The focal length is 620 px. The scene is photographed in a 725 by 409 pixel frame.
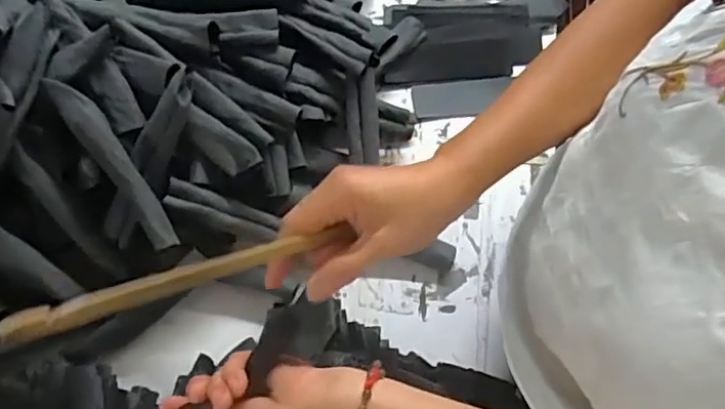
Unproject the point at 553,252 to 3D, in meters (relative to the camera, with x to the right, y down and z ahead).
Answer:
(0.117, 0.030, 0.377)

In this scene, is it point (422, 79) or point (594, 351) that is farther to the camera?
point (422, 79)

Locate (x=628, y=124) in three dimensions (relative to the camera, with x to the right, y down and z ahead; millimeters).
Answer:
(130, -39, 299)

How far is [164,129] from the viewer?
1.923 feet

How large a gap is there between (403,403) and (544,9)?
1.947 feet

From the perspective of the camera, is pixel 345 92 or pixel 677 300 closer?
pixel 677 300

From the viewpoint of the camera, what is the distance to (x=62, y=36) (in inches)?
24.07

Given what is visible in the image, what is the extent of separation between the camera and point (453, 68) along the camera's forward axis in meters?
0.774

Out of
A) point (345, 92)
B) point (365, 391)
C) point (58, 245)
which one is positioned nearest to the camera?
point (365, 391)

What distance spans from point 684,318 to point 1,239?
1.959 ft

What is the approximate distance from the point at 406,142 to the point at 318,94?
12.7 cm

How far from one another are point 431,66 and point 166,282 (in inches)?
20.75

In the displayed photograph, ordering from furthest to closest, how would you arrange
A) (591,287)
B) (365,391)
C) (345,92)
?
1. (345,92)
2. (365,391)
3. (591,287)

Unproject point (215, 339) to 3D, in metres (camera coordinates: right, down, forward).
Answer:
(-0.155, 0.143, 0.659)

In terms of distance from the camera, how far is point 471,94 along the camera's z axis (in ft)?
2.507

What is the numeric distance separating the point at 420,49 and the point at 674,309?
0.575 meters

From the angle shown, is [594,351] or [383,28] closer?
[594,351]

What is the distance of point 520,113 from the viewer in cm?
42.3

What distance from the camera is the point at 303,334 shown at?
24.74 inches

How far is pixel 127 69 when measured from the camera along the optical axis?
0.612 metres

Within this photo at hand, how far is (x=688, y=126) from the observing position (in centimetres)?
26.6

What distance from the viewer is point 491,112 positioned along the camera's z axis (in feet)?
1.412

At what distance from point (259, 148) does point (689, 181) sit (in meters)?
0.447
